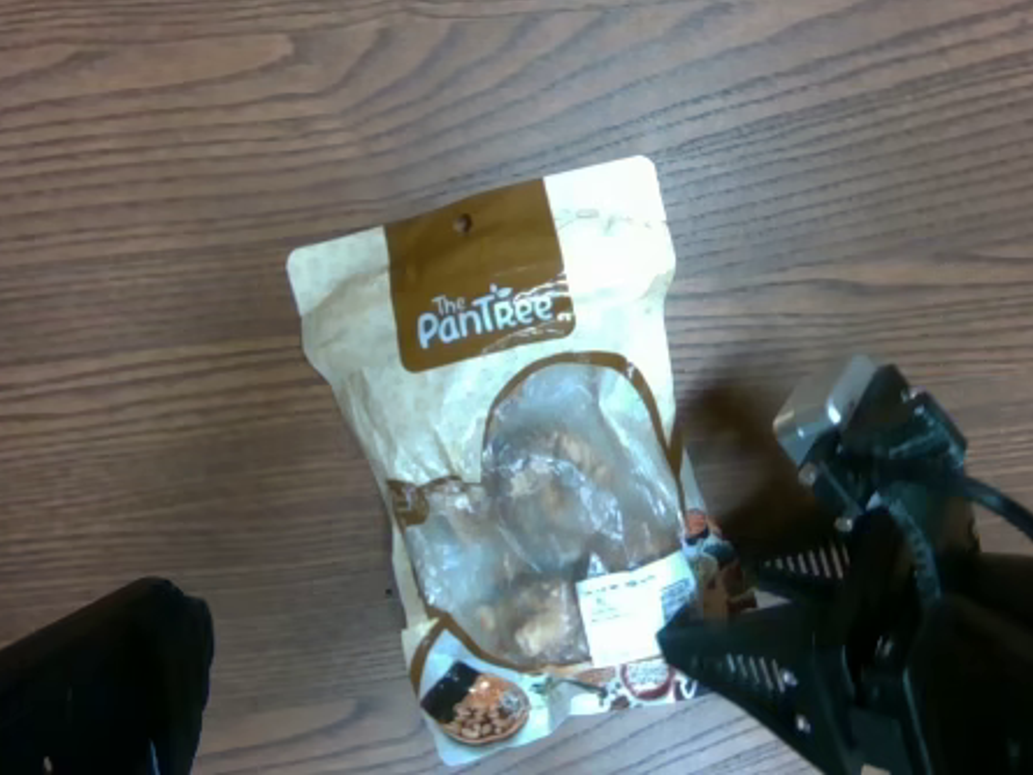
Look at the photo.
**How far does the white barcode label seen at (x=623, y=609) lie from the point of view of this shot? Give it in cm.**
30.1 cm.

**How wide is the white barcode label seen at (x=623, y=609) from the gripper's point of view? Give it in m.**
Approximately 0.046 m.

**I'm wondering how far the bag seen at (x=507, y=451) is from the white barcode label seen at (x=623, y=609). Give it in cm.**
Roughly 7.8 cm.

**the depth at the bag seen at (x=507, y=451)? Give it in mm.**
Somewhere near 300 mm.

